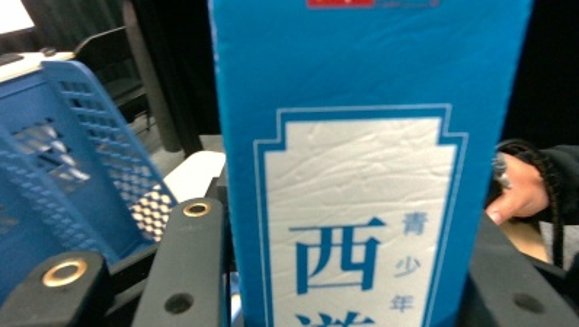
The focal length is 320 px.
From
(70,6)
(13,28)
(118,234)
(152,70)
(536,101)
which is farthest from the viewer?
(70,6)

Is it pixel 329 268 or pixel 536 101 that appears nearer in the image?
pixel 329 268

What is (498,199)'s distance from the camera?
0.311 metres

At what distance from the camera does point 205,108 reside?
1.576 meters

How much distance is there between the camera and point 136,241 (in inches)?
17.71

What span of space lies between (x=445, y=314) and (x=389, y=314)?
0.038 feet

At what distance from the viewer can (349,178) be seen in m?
0.051

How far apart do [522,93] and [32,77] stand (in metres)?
0.936

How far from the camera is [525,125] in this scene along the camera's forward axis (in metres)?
0.799

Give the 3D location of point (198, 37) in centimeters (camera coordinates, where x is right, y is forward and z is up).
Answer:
(-38.8, 135.0, 54.0)

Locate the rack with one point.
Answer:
(45, 173)

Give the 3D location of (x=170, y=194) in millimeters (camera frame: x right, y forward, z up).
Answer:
(-128, 340, -33)

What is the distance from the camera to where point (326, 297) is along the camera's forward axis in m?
0.060

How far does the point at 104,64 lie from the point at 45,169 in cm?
167.0

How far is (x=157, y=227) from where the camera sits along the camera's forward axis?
409mm

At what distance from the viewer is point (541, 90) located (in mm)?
737

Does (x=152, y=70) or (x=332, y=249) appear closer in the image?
(x=332, y=249)

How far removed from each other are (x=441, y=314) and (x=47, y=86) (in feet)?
1.319
